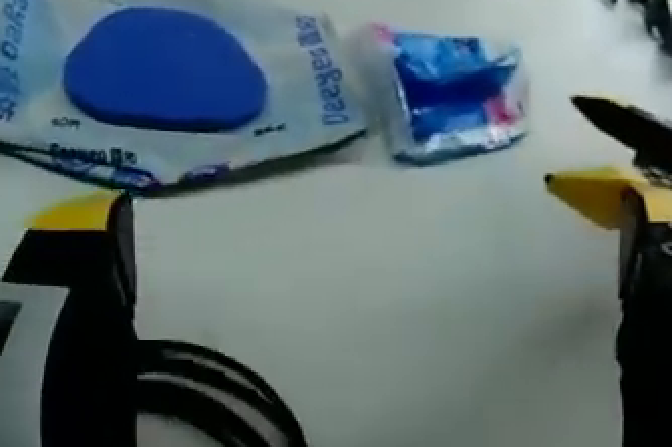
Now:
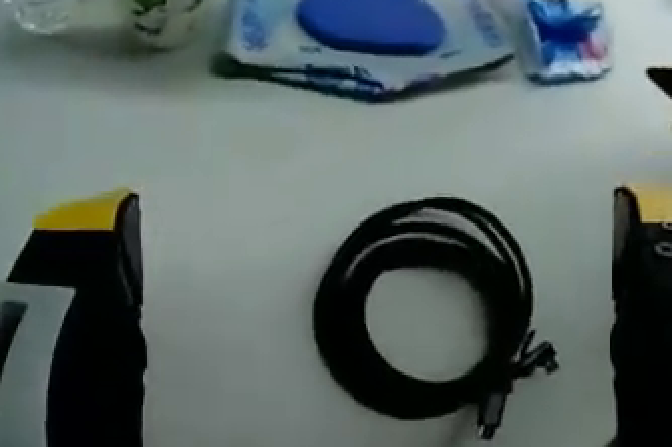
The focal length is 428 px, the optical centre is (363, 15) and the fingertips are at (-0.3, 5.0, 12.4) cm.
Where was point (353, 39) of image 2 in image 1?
[123, 110]
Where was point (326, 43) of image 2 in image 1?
[91, 114]
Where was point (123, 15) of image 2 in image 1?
out of view
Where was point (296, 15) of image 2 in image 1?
[64, 74]
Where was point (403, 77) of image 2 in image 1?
[179, 167]
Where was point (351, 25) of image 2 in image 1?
[126, 90]
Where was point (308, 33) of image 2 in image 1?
[72, 99]
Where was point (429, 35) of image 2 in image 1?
[242, 103]
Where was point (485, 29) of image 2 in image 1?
[328, 94]
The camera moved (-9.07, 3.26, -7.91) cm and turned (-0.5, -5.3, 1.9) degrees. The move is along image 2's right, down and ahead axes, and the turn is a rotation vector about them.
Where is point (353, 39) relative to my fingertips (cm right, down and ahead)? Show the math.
In image 1: (123, 110)
Lens distortion: too large to triangulate
Estimated depth ≈ 26.7 cm
Right of the camera = (x − centre x) × depth ÷ focal length = (353 − 363) × 26.7 ÷ 428 = -0.6 cm
Down from the camera = (y − centre y) × depth ÷ focal length = (39 − 15) × 26.7 ÷ 428 = 1.5 cm
Offset = (right, down, depth) − fingertips = (-0.6, 1.5, 26.7) − (-0.3, 5.0, 12.4) = (-0.3, -3.5, 14.3) cm
Would the fingertips close on that exact spot? no
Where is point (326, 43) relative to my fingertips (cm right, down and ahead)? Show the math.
In image 1: (91, 114)
Lens distortion: too large to triangulate
Estimated depth ≈ 26.3 cm
Right of the camera = (x − centre x) × depth ÷ focal length = (326 − 363) × 26.3 ÷ 428 = -2.3 cm
Down from the camera = (y − centre y) × depth ÷ focal length = (43 − 15) × 26.3 ÷ 428 = 1.7 cm
Offset = (right, down, depth) − fingertips = (-2.3, 1.7, 26.3) − (-0.3, 5.0, 12.4) = (-2.0, -3.3, 13.9) cm
Would the fingertips close on that exact spot? no
